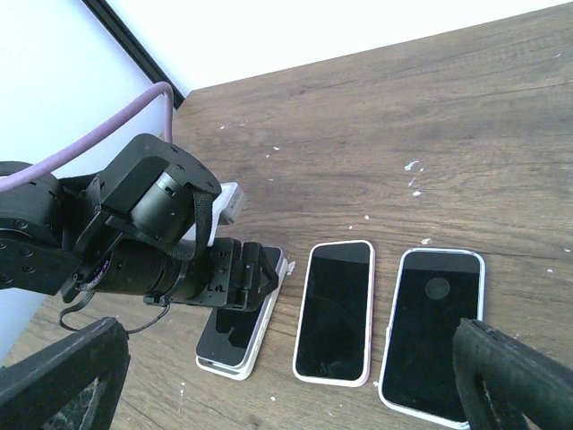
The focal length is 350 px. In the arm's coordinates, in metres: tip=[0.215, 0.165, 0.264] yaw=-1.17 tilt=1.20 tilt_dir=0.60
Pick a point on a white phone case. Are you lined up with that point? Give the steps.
White phone case: at (325, 381)
Spot straight below the gripper: below the image
Offset right in the image ≈ -0.083 m
Offset up in the image ≈ 0.059 m
Image right, in the arm's axes = (cos(yaw), sin(yaw)) = (cos(-1.17), sin(-1.17)) = (0.390, -0.921)
Image up, in the arm's axes = (-sin(yaw), cos(yaw)) = (0.921, 0.390)
Move = offset right * image right + offset up * image up = -0.083 * (0.390, -0.921) + 0.059 * (0.921, 0.390) = (0.022, 0.099) m
New position = tip + move = (0.215, 0.165) + (0.022, 0.099) = (0.237, 0.264) m
Distance to move = sqrt(0.022^2 + 0.099^2) = 0.101 m
Lined up (within 0.02 m)? 0.101 >= 0.02, so no
